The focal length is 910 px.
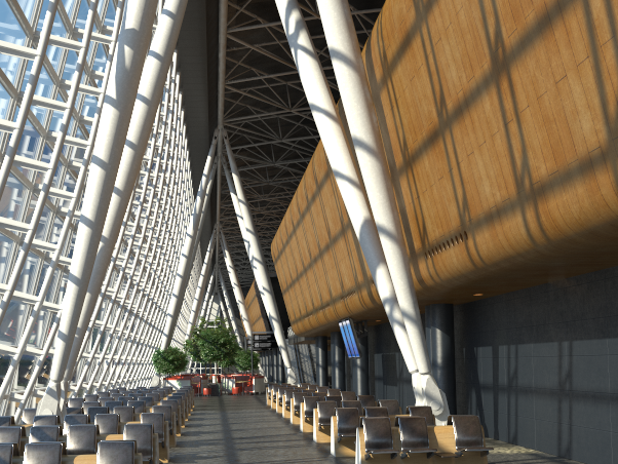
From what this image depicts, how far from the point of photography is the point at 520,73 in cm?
1104

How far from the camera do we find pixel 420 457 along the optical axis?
13.4 meters

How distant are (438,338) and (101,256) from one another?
8069mm

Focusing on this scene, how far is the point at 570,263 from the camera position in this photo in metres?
13.1

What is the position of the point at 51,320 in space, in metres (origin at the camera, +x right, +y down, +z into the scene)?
(-6.87, 2.36, 23.74)

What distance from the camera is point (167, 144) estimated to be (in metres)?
35.1

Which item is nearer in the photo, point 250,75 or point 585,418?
point 585,418

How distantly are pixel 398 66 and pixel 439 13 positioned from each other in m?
2.68

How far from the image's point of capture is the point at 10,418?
15.6m

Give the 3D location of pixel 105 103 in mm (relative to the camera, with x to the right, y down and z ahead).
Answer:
(-3813, -2399, 17008)

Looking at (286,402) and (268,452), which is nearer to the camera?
(268,452)

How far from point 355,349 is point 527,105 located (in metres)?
18.7

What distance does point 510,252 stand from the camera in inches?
512

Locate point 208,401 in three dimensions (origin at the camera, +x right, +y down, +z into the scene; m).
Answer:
(-4.61, 7.83, 41.07)

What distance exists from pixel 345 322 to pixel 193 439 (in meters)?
10.2

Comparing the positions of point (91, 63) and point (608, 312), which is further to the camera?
point (91, 63)

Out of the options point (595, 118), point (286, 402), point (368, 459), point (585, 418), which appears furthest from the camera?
point (286, 402)

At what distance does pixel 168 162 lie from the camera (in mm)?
40560

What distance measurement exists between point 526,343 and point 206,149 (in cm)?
3703

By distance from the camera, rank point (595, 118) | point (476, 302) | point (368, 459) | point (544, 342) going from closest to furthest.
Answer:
point (595, 118) → point (368, 459) → point (544, 342) → point (476, 302)

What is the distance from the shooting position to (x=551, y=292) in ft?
52.8

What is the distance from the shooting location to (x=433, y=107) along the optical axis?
1459cm

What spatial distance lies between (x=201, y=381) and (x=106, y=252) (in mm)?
30853
